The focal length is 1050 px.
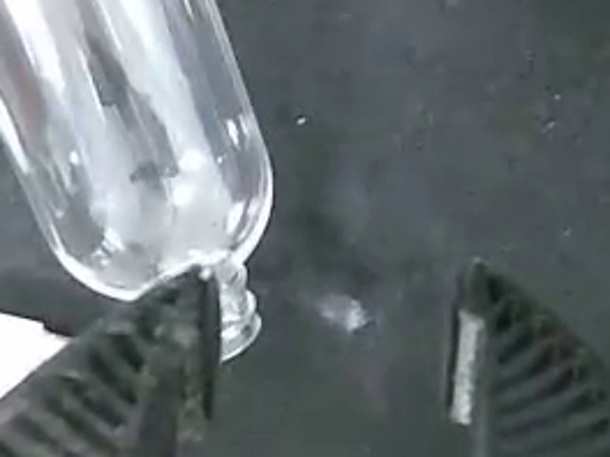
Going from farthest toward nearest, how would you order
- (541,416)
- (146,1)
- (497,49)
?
(497,49)
(146,1)
(541,416)

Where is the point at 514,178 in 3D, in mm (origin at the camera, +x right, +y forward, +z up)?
(42, 208, 10)

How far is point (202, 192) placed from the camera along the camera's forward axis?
166mm

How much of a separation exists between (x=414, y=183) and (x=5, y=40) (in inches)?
3.42

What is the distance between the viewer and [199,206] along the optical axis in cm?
16.6

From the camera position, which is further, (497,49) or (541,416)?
(497,49)

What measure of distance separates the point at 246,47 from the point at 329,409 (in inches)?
3.12

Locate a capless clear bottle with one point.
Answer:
[72,19]

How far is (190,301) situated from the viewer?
127mm

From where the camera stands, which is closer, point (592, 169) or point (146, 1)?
point (146, 1)

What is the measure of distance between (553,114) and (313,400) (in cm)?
7.7

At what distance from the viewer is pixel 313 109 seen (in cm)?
20.1

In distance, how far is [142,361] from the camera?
0.116m

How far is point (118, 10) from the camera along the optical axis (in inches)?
6.04

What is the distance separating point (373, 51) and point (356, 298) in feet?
0.168

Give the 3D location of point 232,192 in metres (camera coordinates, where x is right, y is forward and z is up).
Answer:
(-0.012, 0.169, 0.006)

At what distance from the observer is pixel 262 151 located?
179mm

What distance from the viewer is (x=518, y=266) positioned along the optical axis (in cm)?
21.5
